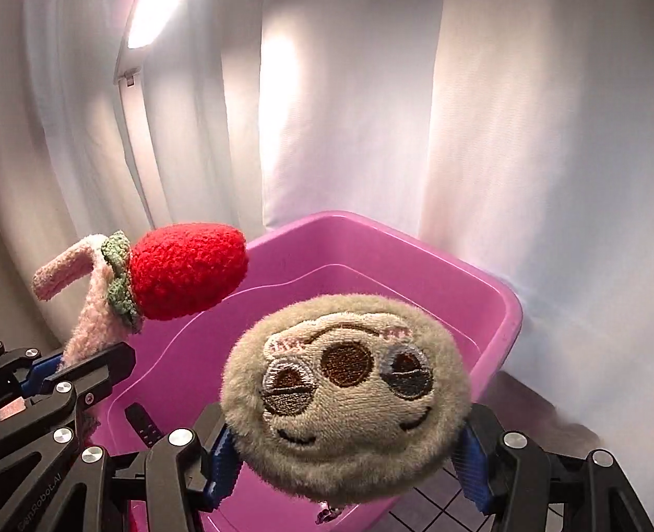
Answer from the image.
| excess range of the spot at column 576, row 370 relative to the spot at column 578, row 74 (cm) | 10.0 |
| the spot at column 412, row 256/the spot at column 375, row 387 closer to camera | spot at column 375, row 387 |
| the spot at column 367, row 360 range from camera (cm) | 8.2 |
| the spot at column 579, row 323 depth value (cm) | 21.8 |
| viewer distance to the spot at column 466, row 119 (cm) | 20.3 |
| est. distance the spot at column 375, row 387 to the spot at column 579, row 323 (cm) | 25.3 |
